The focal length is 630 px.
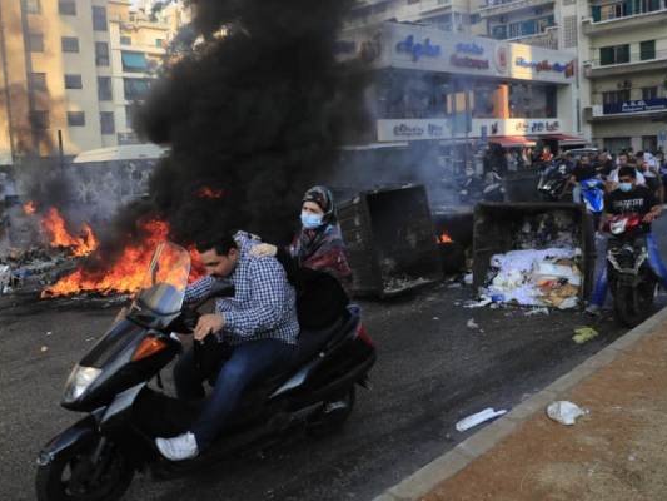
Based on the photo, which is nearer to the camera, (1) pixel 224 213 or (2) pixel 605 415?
(2) pixel 605 415

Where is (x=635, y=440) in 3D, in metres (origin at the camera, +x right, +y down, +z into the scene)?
(1.57, 0.99, 3.34)

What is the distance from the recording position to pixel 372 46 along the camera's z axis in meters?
13.3

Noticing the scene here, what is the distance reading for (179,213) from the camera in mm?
9975

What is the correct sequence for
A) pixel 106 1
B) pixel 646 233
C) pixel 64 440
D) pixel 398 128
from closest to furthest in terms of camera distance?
pixel 64 440, pixel 646 233, pixel 398 128, pixel 106 1

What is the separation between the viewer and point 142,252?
9881 mm

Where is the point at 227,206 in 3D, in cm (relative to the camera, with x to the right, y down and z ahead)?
(-175, -73, 1040)

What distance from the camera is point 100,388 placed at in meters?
2.85

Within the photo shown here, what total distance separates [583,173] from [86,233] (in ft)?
36.5

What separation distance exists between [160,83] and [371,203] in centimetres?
571

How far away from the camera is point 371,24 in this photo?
13.2 metres

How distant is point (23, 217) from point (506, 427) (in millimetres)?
14766

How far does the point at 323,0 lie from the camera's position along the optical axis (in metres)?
11.0

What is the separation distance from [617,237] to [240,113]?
6548 millimetres

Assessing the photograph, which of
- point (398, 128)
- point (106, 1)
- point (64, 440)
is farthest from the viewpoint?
point (106, 1)

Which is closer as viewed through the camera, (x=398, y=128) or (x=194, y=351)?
(x=194, y=351)

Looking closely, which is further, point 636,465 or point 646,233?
point 646,233

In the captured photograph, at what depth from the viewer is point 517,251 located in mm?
7422

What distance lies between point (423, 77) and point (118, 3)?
40622 mm

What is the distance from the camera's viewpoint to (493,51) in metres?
31.1

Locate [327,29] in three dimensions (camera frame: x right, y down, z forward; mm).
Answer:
(-113, -3908, 11228)

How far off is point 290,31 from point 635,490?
966 cm

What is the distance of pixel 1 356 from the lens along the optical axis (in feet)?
20.1
